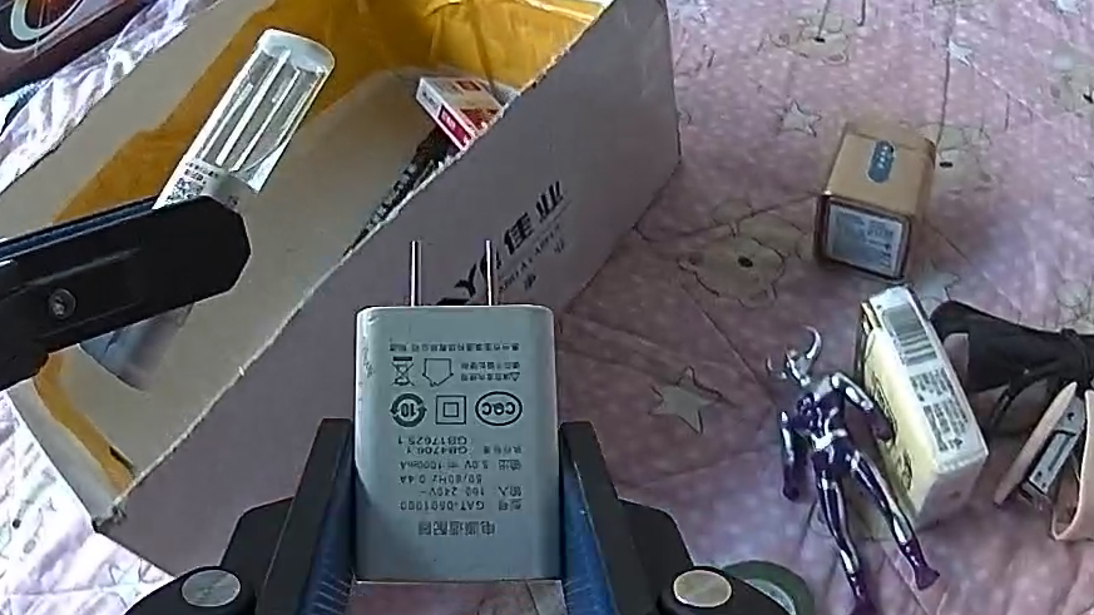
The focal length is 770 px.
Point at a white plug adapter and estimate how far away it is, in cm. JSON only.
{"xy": [456, 440], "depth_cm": 10.9}
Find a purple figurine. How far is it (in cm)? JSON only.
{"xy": [836, 470], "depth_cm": 24.9}
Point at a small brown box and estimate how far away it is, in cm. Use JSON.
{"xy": [874, 196], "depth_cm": 29.0}
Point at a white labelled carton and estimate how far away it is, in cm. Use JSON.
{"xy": [917, 416], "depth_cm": 21.8}
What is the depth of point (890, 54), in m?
0.408
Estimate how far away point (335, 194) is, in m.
0.454
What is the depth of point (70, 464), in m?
0.226
